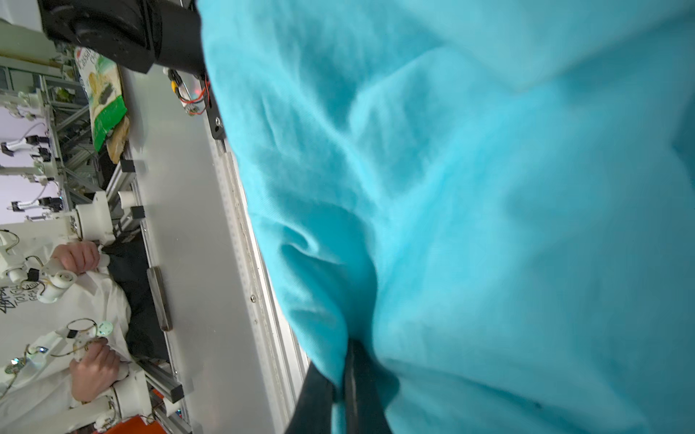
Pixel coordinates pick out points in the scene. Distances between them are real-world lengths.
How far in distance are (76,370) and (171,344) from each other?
33.3 centimetres

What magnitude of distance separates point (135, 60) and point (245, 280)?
0.820 feet

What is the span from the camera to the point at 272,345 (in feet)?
1.02

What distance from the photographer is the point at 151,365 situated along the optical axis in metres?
0.69

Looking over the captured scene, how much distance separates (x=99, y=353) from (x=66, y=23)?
0.83 meters

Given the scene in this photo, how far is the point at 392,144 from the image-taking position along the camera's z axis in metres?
0.06

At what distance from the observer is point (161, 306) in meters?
0.57

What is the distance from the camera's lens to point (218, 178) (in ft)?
1.14

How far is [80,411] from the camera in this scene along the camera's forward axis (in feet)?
2.16

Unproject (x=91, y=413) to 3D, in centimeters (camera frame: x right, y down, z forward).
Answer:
(-68.8, 50.5, 66.8)

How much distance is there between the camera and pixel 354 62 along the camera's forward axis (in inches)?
2.14

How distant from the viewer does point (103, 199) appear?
0.71 meters

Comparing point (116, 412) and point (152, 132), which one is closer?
point (152, 132)

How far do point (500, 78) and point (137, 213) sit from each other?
0.76 meters

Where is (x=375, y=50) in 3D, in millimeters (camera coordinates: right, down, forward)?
(7, -34, 54)

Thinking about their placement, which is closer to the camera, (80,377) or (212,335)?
(212,335)

